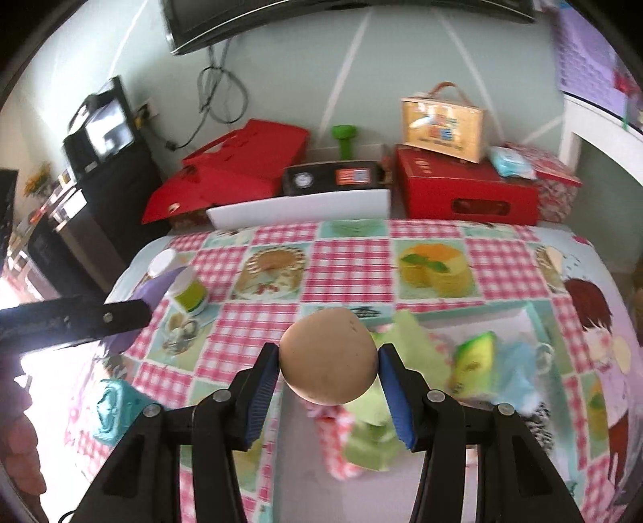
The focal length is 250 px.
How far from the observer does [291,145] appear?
53.9cm

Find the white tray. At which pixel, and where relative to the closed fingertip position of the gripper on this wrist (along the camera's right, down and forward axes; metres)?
[519, 322], offset (0.243, 0.013, 0.111)

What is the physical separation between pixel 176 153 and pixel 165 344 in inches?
29.78

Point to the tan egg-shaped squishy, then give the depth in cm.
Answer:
(330,356), 10.8 cm

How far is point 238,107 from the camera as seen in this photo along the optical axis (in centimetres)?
58.3

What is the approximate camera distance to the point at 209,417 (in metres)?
0.06

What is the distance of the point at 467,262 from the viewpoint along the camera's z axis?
32.3 centimetres

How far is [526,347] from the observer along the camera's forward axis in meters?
0.19

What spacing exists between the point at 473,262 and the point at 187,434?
0.38 metres

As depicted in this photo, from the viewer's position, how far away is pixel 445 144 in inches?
18.45

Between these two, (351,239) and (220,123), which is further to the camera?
(220,123)

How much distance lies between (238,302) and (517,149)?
78.1cm

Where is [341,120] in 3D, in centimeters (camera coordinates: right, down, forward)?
(4.4, -46.9, 59.6)

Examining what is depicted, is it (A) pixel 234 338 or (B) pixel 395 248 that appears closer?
(A) pixel 234 338

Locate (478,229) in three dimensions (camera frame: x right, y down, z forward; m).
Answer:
(0.265, -0.093, 0.364)

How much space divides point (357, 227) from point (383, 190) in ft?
0.32

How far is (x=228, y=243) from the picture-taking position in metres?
0.45

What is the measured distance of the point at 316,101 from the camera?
1.845 ft

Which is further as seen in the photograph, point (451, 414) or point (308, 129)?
point (308, 129)
